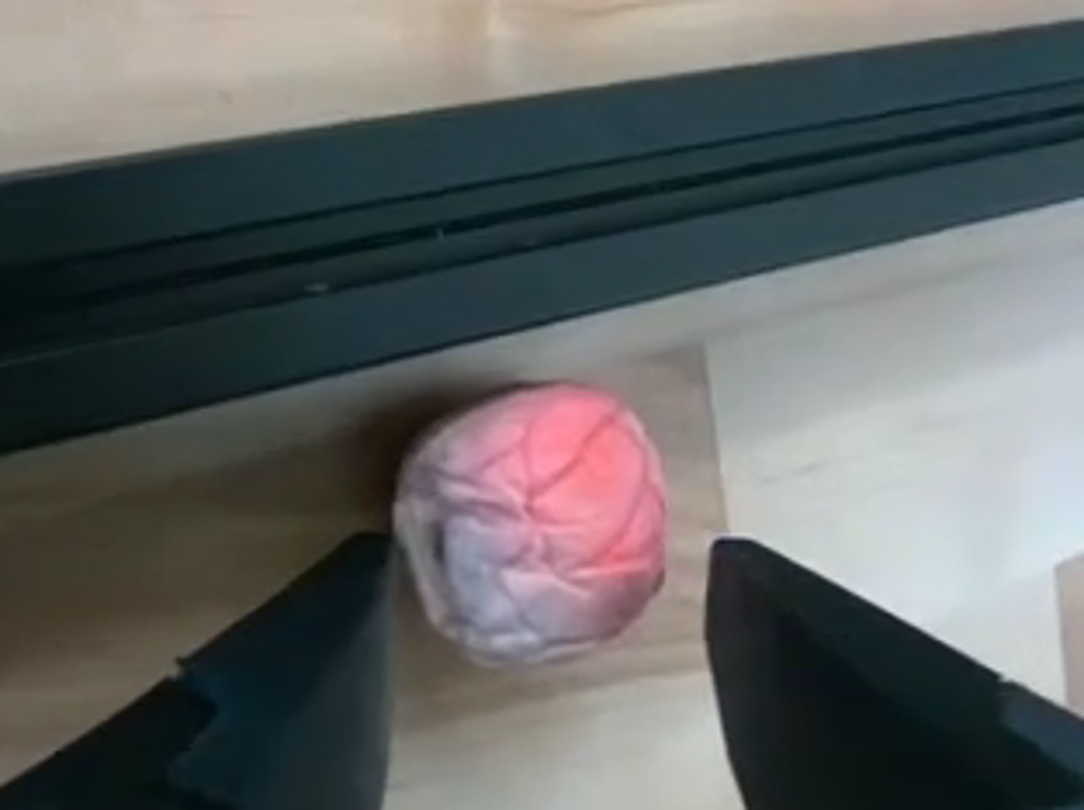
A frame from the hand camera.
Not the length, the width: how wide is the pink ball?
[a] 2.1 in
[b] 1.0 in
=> b
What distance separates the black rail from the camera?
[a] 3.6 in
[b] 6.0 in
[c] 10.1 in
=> a
